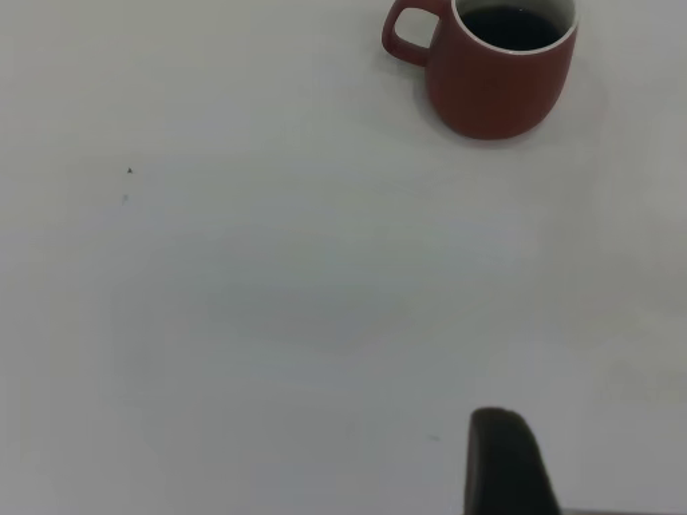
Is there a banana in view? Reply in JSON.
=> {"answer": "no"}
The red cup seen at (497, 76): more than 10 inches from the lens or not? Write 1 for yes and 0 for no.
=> 1
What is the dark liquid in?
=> a red mug
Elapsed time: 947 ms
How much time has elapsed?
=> The elapsed time is 947 ms.
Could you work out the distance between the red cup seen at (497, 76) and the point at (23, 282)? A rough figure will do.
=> About 13 inches.
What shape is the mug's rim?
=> round
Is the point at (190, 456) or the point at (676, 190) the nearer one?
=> The point at (190, 456).
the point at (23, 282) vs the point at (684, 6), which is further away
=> The point at (684, 6).
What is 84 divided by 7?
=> 12
